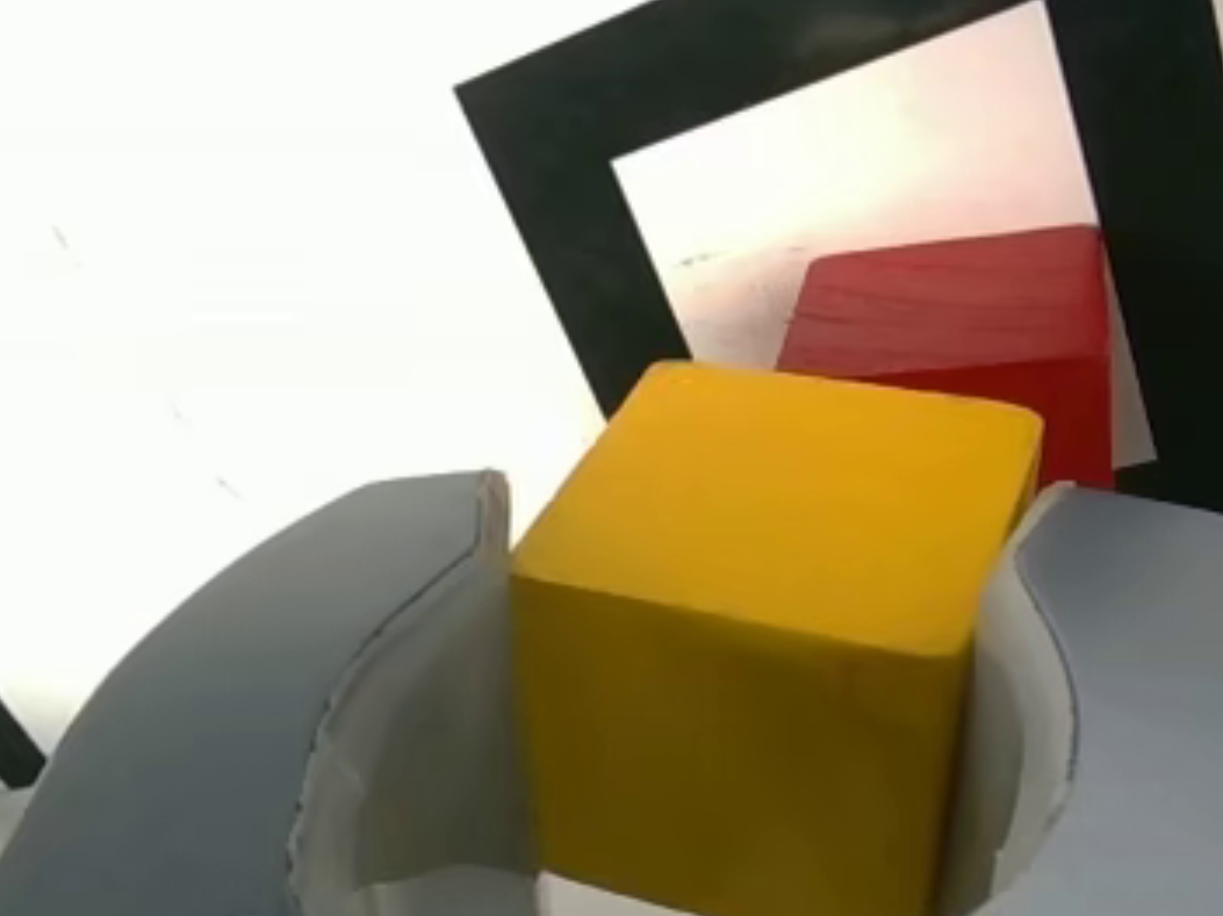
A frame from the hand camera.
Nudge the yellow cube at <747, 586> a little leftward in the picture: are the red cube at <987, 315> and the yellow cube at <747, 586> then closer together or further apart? Further apart
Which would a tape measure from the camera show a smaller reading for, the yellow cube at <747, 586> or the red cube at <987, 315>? The yellow cube
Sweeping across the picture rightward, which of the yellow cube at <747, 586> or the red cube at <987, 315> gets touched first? The yellow cube
